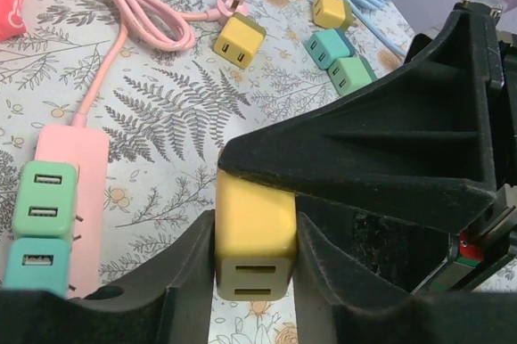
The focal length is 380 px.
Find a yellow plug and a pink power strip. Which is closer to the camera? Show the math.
Yellow plug: at (256, 210), depth ≈ 12.2 cm
Pink power strip: at (75, 145), depth ≈ 25.6 cm
Compare the depths: 12.2 < 25.6
Closer to the camera: yellow plug
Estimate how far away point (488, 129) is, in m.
0.116
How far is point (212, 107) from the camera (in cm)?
35.9
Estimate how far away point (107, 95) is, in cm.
31.7
